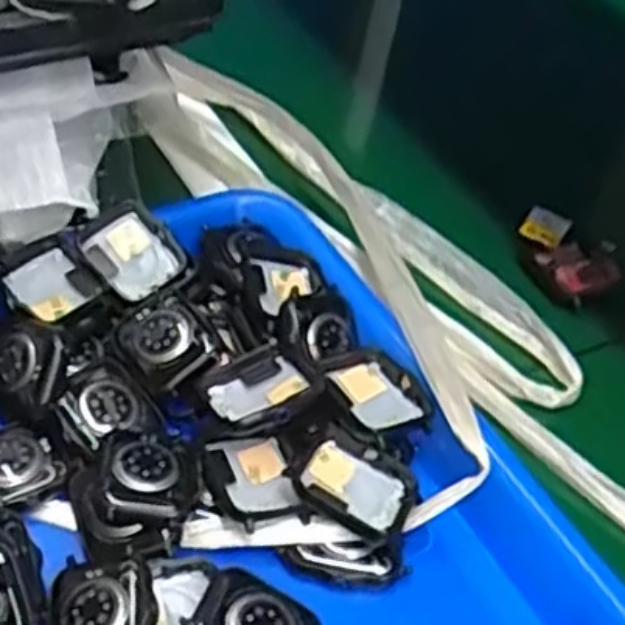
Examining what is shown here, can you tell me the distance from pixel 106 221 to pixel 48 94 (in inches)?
2.44

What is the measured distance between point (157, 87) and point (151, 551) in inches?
7.64

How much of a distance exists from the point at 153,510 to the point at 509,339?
198mm

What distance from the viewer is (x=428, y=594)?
35.1cm

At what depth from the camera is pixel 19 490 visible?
354 mm

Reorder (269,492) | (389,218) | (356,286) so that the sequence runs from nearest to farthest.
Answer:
1. (269,492)
2. (356,286)
3. (389,218)

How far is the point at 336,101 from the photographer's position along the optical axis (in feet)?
3.71

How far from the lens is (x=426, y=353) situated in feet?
1.27

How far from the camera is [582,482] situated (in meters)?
0.41

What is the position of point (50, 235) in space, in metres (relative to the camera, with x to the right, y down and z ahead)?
(-0.114, -0.034, 0.420)

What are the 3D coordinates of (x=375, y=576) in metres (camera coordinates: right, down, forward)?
(0.023, 0.095, 0.352)

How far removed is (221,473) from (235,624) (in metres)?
0.07

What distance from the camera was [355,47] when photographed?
112.6cm

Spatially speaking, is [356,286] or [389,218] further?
[389,218]

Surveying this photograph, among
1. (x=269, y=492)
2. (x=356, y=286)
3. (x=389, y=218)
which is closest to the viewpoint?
(x=269, y=492)

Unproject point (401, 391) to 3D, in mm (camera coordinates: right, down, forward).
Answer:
(34, 32, 395)

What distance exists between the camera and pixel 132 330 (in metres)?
0.41

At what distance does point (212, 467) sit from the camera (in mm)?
366

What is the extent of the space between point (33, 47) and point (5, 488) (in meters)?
0.17

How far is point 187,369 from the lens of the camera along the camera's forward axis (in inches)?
15.34

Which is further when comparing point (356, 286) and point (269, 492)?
point (356, 286)

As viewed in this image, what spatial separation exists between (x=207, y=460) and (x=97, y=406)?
1.98 inches
